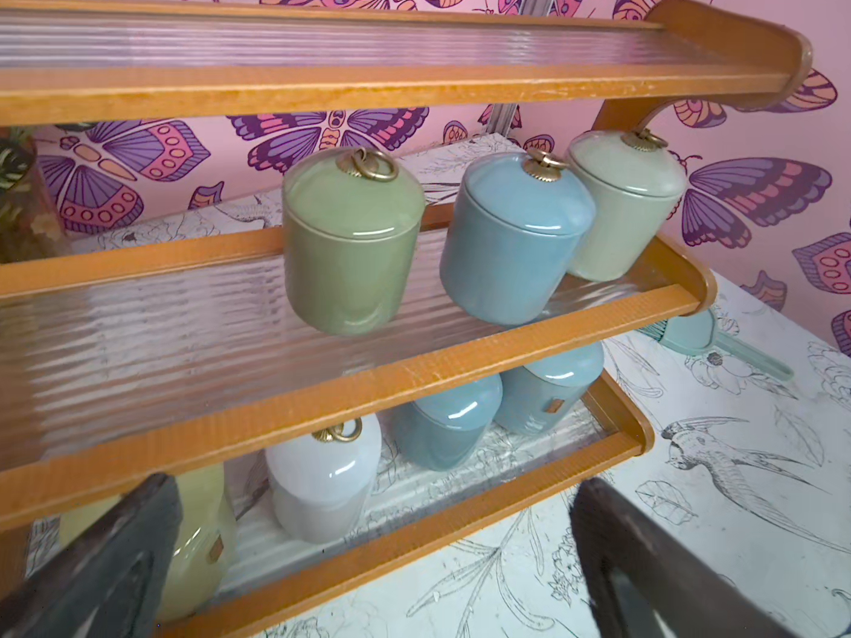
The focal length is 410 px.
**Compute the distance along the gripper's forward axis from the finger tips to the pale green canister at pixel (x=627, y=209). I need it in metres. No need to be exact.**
About 0.18 m, forward only.

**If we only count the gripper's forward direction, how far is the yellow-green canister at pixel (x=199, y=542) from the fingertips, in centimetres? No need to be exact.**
Something like 7 cm.

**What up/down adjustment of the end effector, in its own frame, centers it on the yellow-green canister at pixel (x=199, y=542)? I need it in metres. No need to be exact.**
You'd move 0.13 m down.

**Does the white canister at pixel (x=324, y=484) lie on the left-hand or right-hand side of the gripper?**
Left, that's it.

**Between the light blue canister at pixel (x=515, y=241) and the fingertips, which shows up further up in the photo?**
In the photo, the light blue canister at pixel (x=515, y=241) appears further up.

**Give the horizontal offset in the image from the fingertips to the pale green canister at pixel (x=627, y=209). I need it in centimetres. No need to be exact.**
Should be 16 cm to the right.

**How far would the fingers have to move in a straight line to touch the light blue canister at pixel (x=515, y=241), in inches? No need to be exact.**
Looks like 6 in.

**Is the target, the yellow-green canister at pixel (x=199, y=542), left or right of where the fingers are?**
Left, judging by the image.

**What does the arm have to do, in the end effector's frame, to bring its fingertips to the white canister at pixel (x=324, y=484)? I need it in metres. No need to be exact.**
You'd move 0.03 m to the left, 0.13 m down and 0.10 m forward.

